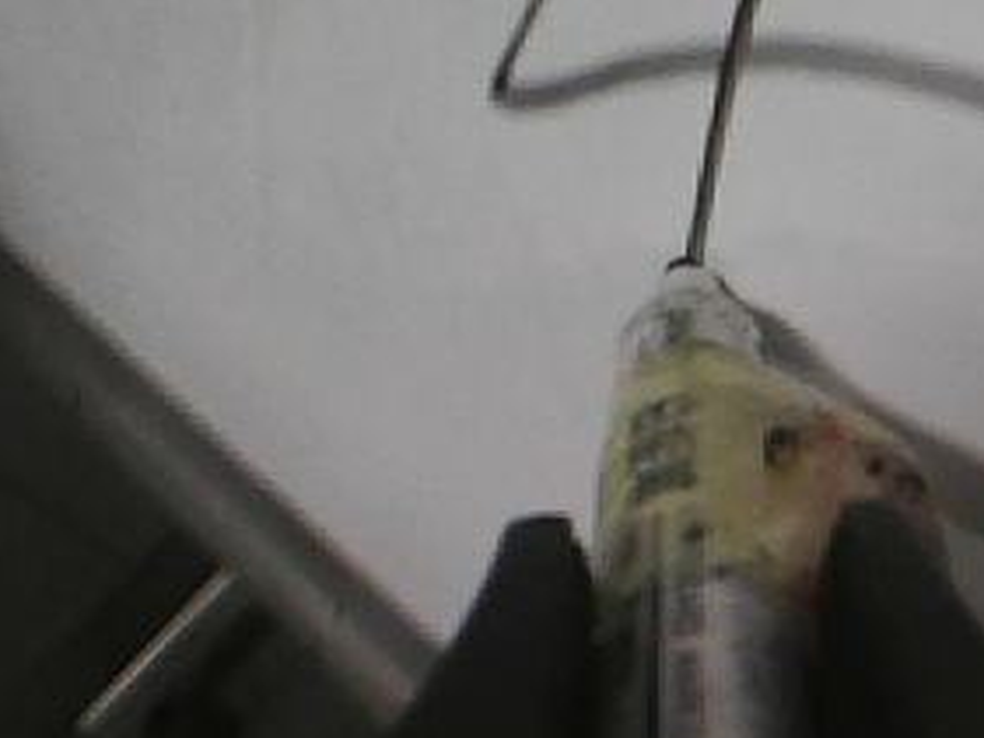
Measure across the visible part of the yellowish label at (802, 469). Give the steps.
Physical size ~ 2.3 cm
Opposite edges: (603, 481), (910, 464)
Size in pixels = sqrt((910 - 603)**2 + (481 - 464)**2) = 307 px
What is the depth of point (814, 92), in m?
0.18
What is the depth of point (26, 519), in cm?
119.1
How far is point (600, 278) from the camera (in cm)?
21.4
